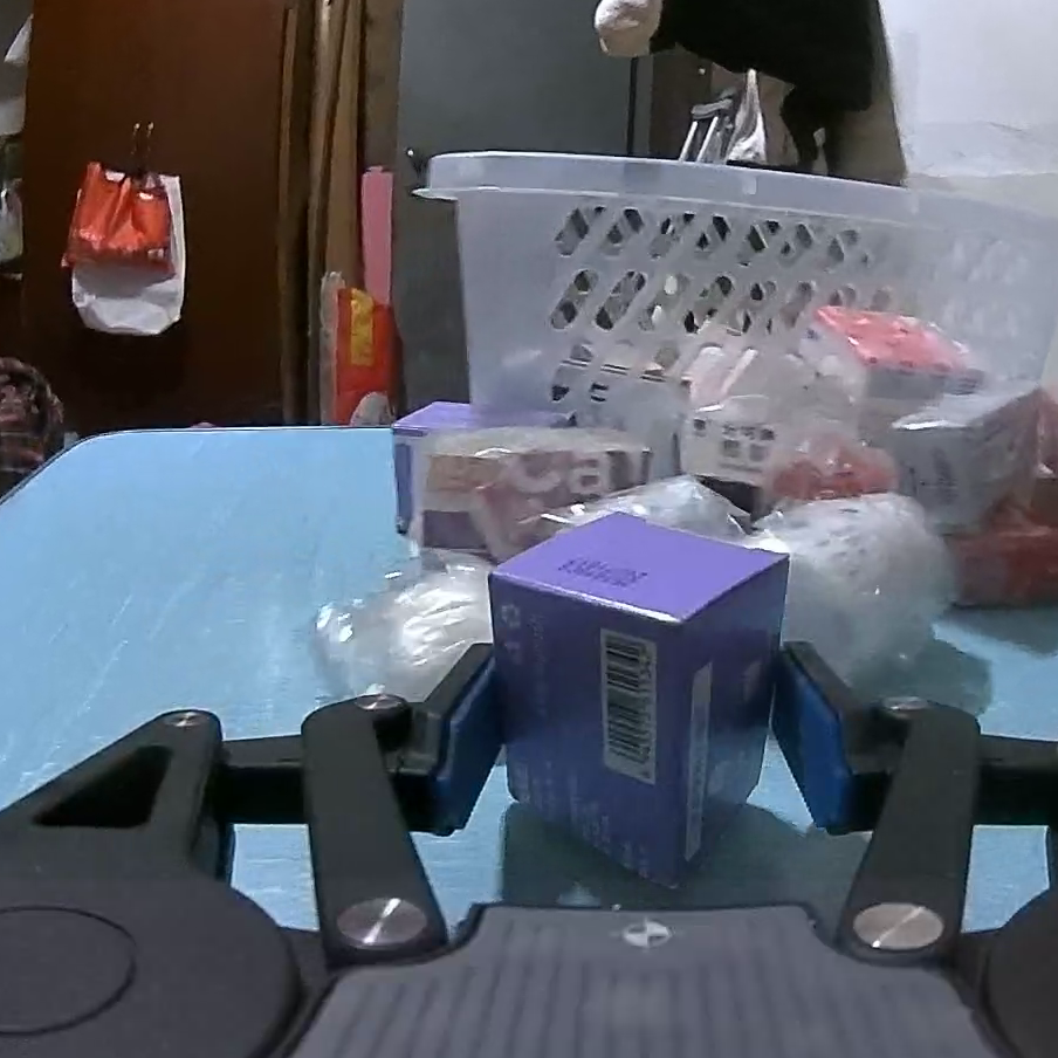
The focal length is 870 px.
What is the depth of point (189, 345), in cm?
217.6
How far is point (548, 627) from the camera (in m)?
0.131
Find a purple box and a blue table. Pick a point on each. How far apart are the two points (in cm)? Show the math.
Purple box: at (639, 689), depth ≈ 12.4 cm
Blue table: at (112, 607), depth ≈ 21.7 cm
Offset across the image ≈ 15.3 cm
Depth offset = 21.7 − 12.4 = 9.3 cm
Straight-line distance = √(offset across the image² + depth offset²) = √(15.3² + 9.3²) = 17.9 cm
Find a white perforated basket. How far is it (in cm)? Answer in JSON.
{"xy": [756, 268], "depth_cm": 30.9}
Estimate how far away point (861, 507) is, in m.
0.212
